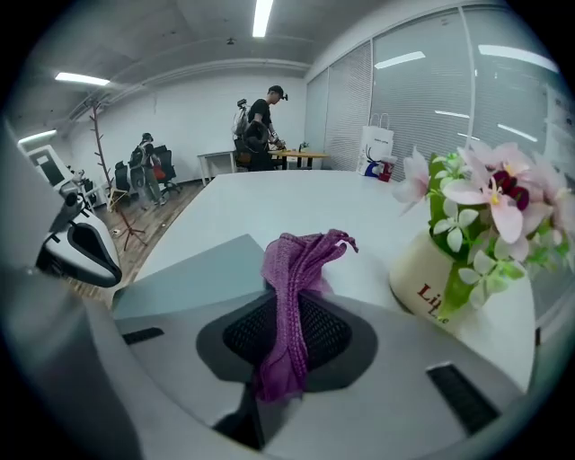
Prompt: Check the photo: how much farther is the point at (350, 174) than the point at (304, 226)?
a: 925 mm
b: 434 mm
Response: b

Prompt: Quick one: depth of the point at (212, 207)?
a: 2674 mm
b: 1318 mm
c: 320 mm
d: 650 mm
Response: c

Prompt: Which is closer: the point at (226, 199), the point at (198, 271)?
a: the point at (226, 199)
b: the point at (198, 271)
Response: b

Prompt: the camera and the point at (277, 318) more than 44 mm apart?
a: No
b: Yes
Response: b

Prompt: camera to the point at (234, 272) distance pls
a: 598 mm
b: 300 mm
c: 150 mm
Response: c

